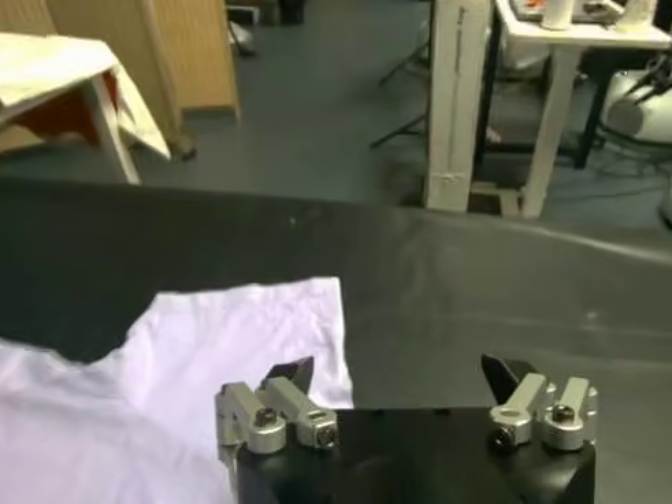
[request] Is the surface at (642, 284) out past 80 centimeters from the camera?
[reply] nope
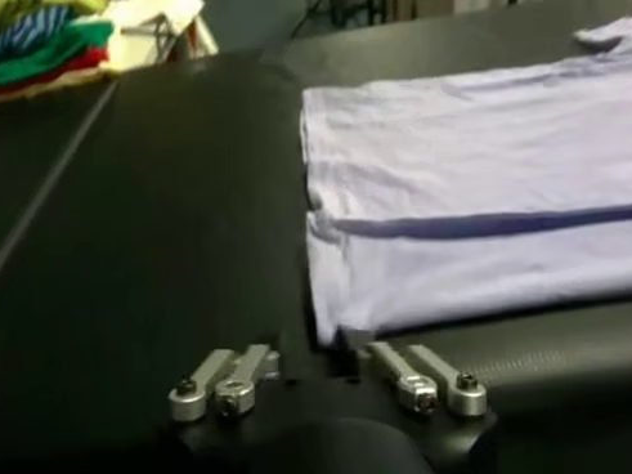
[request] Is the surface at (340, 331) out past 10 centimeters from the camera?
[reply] yep
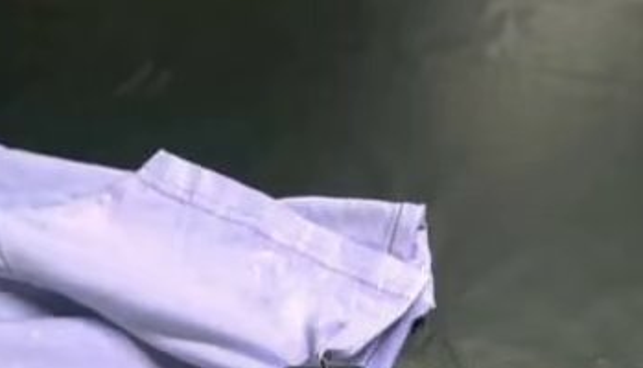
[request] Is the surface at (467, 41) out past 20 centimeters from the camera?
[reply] yep
